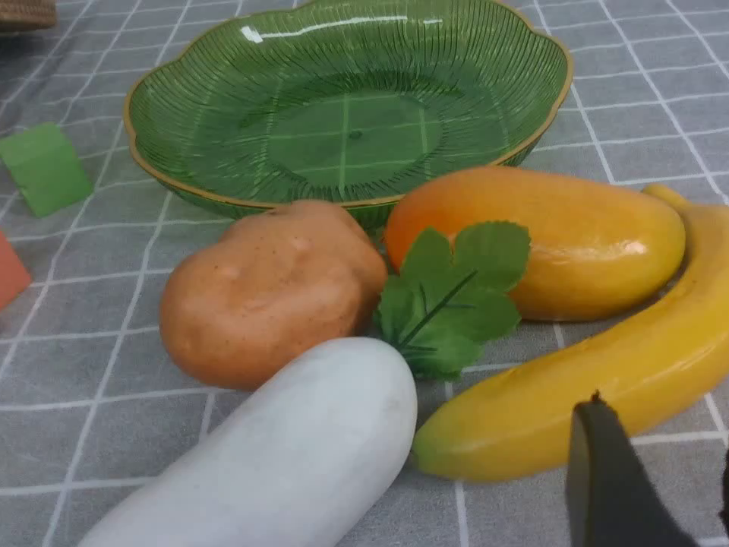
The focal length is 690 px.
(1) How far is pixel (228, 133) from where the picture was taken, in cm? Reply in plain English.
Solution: From the lens, pixel (228, 133) is about 43.5 centimetres away.
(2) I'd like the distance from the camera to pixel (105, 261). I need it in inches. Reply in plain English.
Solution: Relative to the camera, pixel (105, 261) sits at a depth of 14.1 inches.
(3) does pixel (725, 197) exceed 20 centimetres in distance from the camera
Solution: yes
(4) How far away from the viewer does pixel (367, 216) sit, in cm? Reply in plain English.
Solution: From where the picture was taken, pixel (367, 216) is about 30.9 centimetres away.
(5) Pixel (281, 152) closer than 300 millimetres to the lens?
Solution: no
